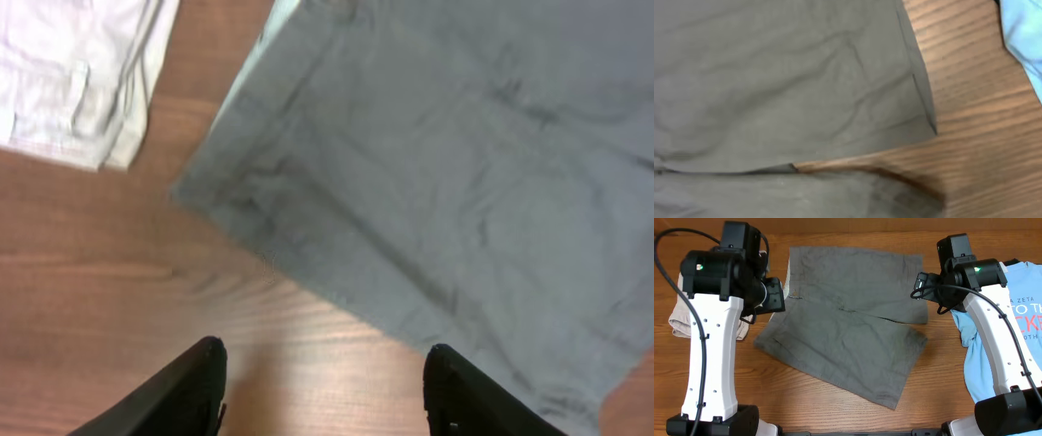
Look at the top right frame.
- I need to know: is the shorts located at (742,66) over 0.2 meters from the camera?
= yes
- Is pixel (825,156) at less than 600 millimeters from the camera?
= yes
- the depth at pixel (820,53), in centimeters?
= 30.7
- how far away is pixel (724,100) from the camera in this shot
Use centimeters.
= 32.6
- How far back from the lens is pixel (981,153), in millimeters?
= 281
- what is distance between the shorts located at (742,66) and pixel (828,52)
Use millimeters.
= 86
